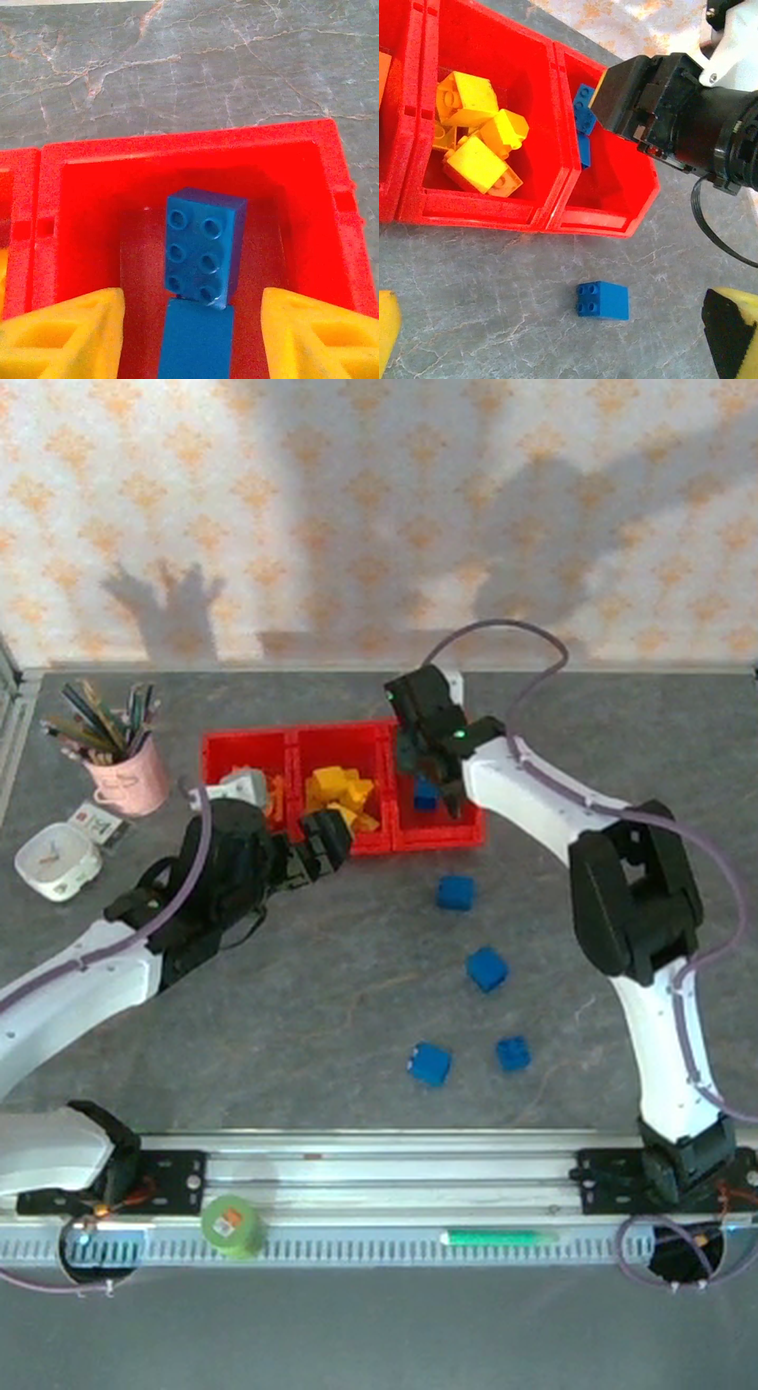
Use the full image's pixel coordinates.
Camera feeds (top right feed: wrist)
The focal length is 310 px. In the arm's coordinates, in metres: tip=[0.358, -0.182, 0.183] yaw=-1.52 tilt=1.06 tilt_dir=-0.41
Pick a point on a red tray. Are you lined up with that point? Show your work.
Red tray: at (470, 215)
Going straight down, the gripper lands at: (403, 324)
Offset right in the image: about 0.025 m
Offset up in the image: about 0.076 m
Image right, in the arm's axes = (cos(yaw), sin(yaw)) = (cos(-1.52), sin(-1.52)) = (0.051, -0.999)
Image up, in the arm's axes = (-sin(yaw), cos(yaw)) = (0.999, 0.051)
Move = offset right * image right + offset up * image up = 0.025 * (0.051, -0.999) + 0.076 * (0.999, 0.051) = (0.077, -0.021) m
New position = tip + move = (0.358, -0.182) + (0.077, -0.021) = (0.435, -0.203) m
Length of the move = sqrt(0.077^2 + (-0.021)^2) = 0.080 m
Lined up (within 0.02 m)? 0.080 >= 0.02, so no
